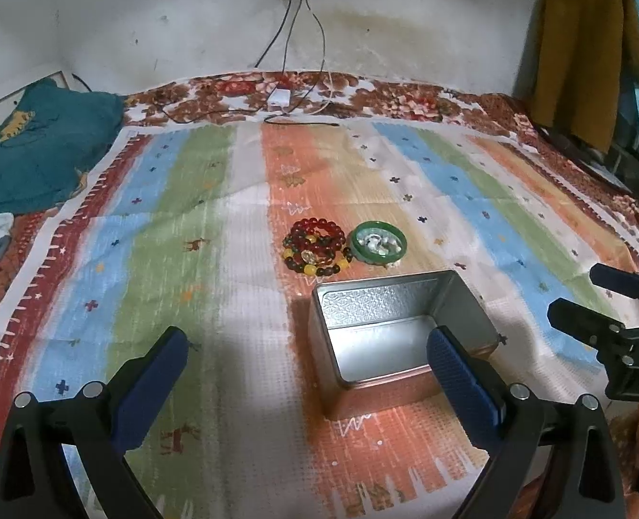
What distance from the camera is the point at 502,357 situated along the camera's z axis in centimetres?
25.4

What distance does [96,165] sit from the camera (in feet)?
1.657

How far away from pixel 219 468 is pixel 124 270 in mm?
261

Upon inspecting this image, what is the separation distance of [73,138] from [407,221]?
2.416 feet

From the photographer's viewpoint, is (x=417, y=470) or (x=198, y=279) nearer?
(x=417, y=470)

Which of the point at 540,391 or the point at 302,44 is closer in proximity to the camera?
the point at 540,391

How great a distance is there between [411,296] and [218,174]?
1.297ft

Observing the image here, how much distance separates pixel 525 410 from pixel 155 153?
712 millimetres

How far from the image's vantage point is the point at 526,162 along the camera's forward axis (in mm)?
764

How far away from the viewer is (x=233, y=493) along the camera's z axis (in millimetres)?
150

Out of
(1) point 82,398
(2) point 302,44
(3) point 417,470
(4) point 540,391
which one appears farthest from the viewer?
(2) point 302,44

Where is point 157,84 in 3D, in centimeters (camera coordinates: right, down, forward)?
(-60.4, -65.4, 83.7)

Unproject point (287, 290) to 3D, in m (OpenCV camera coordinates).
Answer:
(-0.035, 0.033, 0.312)

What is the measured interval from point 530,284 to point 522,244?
105mm

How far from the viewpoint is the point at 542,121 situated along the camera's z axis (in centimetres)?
92.2

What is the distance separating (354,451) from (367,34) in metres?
1.216

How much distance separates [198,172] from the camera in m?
0.498

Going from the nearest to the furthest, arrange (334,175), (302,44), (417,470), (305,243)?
(417,470)
(305,243)
(334,175)
(302,44)

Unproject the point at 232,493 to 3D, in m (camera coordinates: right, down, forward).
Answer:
(-0.058, 0.164, 0.150)

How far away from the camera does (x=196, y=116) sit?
72.3cm

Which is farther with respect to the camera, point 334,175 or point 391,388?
point 334,175

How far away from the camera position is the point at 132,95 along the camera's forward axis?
2.557ft

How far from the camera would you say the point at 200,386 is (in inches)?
8.39
